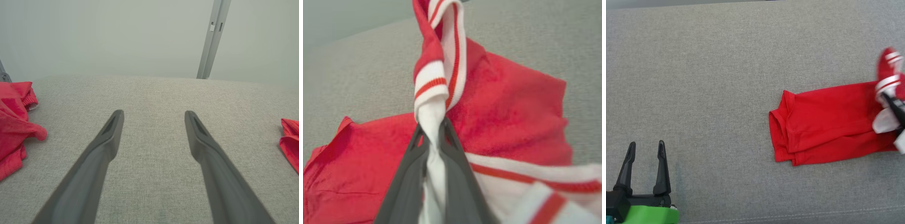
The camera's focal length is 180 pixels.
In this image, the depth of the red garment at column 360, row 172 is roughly 0.195 m.
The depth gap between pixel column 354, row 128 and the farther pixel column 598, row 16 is 0.038 m.
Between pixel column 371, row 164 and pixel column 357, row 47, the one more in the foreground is pixel column 371, row 164.
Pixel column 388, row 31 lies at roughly 0.350 m from the camera.
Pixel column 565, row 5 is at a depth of 0.272 m.
